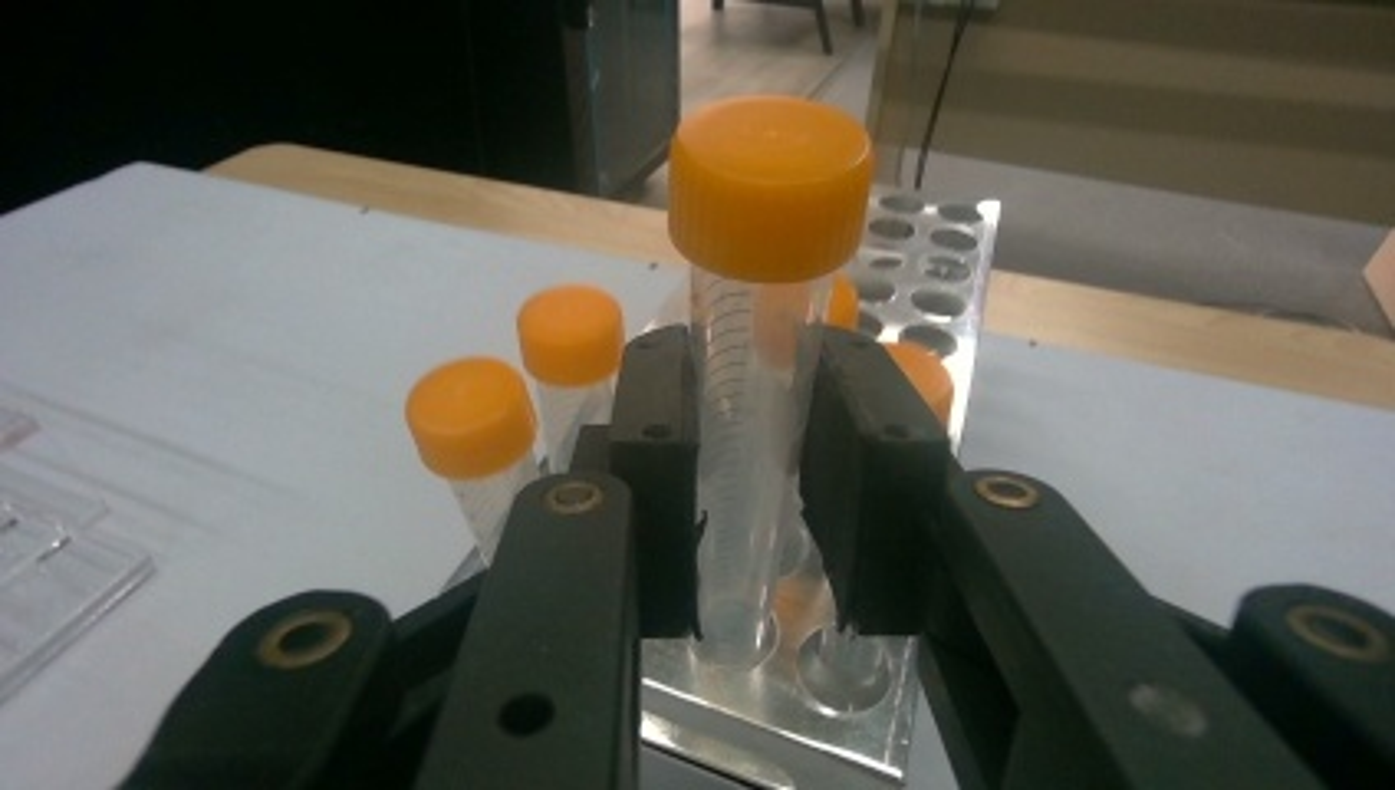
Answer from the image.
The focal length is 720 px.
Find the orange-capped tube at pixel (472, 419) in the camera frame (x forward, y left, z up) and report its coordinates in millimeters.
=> (119, 37, -4)
